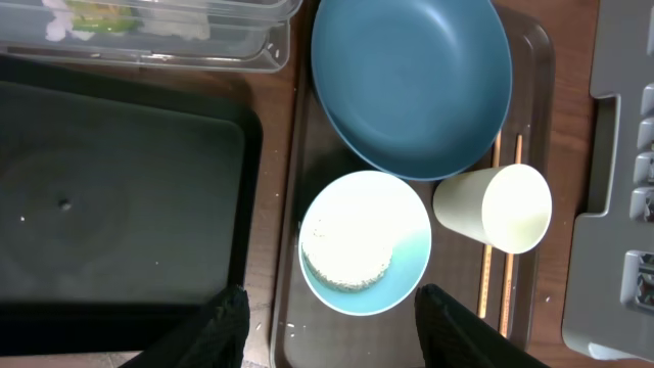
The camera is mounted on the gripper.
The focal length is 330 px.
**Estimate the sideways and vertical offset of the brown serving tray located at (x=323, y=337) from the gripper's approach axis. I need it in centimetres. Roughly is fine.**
Move 1 cm to the left and 19 cm down.

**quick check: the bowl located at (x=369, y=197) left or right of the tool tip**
That's right.

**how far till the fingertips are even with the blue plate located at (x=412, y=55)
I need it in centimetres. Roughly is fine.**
Something like 29 cm.

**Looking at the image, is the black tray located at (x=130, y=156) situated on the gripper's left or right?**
Going by the photo, left.

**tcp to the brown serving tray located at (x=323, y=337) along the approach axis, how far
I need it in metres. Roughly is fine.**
It's 0.15 m.

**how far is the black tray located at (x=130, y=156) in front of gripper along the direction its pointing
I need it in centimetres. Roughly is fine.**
17 cm ahead.

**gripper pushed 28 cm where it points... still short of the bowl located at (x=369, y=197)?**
no

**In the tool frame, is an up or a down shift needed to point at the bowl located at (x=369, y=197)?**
In the gripper frame, the vertical direction toward the bowl located at (x=369, y=197) is down.

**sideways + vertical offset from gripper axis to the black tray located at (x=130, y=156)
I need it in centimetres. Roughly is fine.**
The alignment correction needed for the black tray located at (x=130, y=156) in the end effector's frame is 15 cm to the left and 2 cm down.

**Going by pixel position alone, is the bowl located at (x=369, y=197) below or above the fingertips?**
The bowl located at (x=369, y=197) appears above the fingertips in the picture.

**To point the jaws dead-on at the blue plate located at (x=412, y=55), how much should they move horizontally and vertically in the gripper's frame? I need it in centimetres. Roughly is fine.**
The sideways and vertical offset from the gripper's axis to the blue plate located at (x=412, y=55) is 8 cm to the right and 4 cm up.

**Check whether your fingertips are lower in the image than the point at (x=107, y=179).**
Yes.

